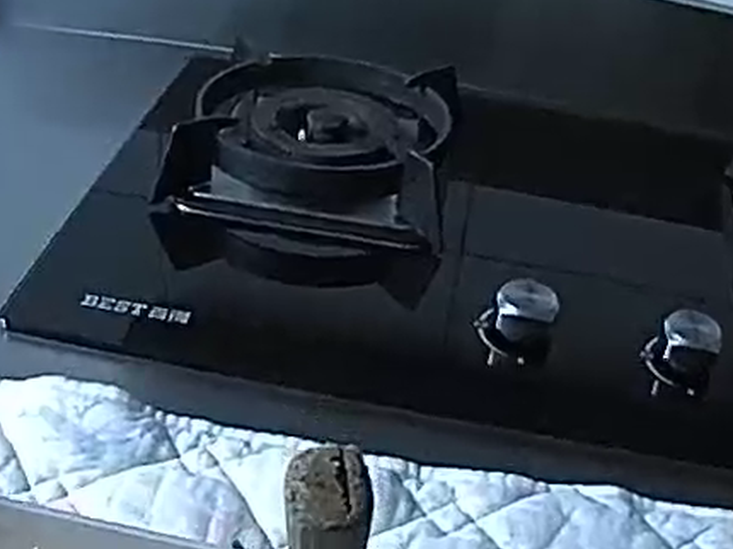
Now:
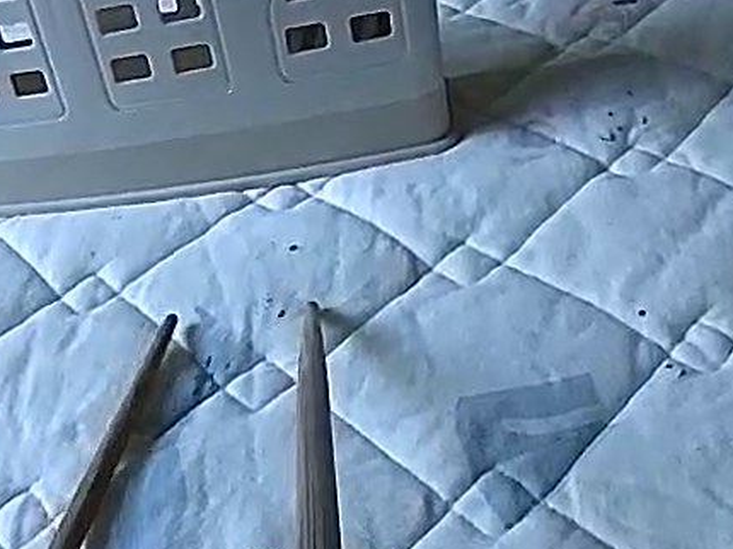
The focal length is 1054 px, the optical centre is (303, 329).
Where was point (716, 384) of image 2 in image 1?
out of view
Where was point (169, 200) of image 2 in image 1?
out of view
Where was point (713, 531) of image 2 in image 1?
out of view
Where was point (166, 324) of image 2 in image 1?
out of view
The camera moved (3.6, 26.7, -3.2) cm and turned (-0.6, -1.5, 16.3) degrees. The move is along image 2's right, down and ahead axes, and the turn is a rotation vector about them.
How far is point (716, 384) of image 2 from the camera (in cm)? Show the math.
Same point in image 1: out of view, so can't triangulate
Depth by eye ≈ 26.0 cm
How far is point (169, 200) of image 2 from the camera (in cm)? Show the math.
Same point in image 1: out of view, so can't triangulate
Depth by eye ≈ 38.3 cm
